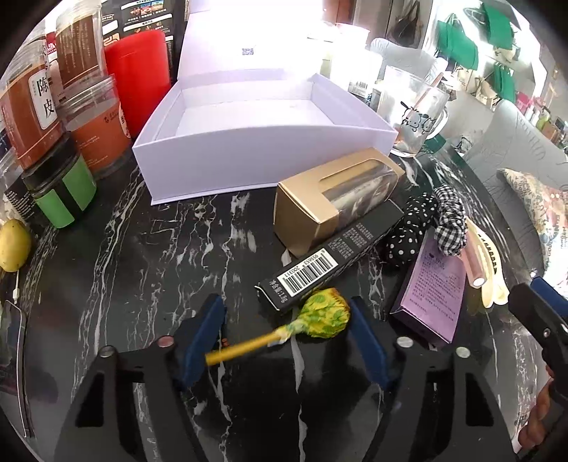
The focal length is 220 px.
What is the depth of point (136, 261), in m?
0.13
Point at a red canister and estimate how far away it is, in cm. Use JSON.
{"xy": [141, 93], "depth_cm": 18.3}
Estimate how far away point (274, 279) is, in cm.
10.8
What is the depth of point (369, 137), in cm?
15.9
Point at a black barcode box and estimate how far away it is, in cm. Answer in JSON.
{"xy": [290, 286], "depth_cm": 10.6}
